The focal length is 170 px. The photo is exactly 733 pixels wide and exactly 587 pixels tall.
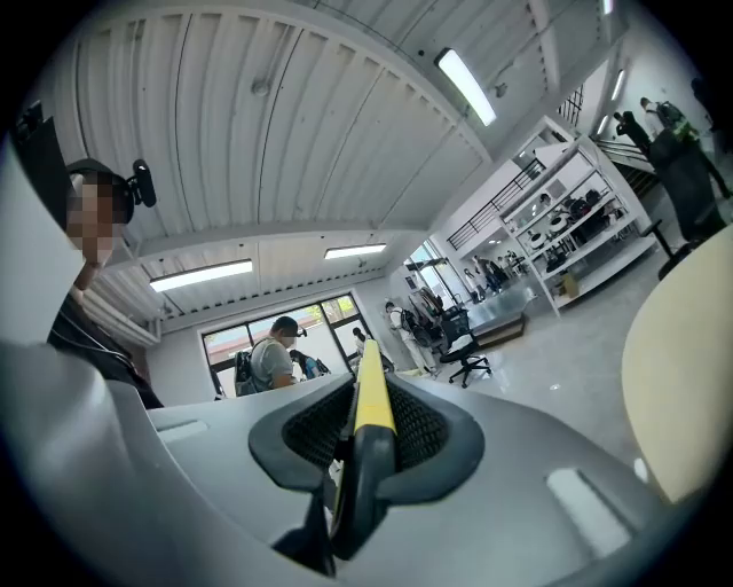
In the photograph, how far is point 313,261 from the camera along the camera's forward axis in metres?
3.085

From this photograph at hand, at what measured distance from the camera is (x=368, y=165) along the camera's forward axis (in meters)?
1.767

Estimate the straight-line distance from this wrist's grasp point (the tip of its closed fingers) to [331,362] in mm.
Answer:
3937

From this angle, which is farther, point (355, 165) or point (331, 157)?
point (355, 165)

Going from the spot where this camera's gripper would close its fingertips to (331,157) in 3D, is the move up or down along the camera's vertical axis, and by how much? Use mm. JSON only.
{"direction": "up", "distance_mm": 1410}

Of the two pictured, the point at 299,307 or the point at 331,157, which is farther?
the point at 299,307

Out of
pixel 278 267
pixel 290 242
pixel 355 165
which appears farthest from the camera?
pixel 278 267

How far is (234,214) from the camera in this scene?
4.774 ft

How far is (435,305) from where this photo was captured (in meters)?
5.049

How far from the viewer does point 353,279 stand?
4551 millimetres

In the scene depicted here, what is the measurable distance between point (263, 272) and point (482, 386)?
359.6cm

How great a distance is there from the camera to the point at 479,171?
2.567m

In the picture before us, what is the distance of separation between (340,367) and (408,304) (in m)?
2.653

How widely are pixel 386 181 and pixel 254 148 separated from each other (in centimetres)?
166.1

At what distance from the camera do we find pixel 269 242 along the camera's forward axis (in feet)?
6.850

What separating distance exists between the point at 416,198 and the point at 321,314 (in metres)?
3.199

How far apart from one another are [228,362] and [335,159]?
3.775 meters

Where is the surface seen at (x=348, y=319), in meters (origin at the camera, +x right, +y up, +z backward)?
(-0.532, -0.716, -4.246)

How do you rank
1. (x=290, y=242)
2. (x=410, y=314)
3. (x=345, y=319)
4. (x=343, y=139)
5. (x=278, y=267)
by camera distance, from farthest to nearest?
1. (x=345, y=319)
2. (x=410, y=314)
3. (x=278, y=267)
4. (x=290, y=242)
5. (x=343, y=139)

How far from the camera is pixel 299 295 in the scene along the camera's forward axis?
3.604 m

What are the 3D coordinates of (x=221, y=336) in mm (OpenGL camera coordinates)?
(-2925, -903, -2712)

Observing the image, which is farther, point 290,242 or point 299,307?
point 299,307

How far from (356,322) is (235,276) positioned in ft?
9.437

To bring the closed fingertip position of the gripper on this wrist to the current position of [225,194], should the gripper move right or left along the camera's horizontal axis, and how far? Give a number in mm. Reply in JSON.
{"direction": "left", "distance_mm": 1366}

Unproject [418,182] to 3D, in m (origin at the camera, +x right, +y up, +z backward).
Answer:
(0.770, 1.712, -2.415)

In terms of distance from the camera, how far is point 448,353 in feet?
7.422

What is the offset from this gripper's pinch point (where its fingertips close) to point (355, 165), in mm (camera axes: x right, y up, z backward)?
(-156, 1473, -1591)
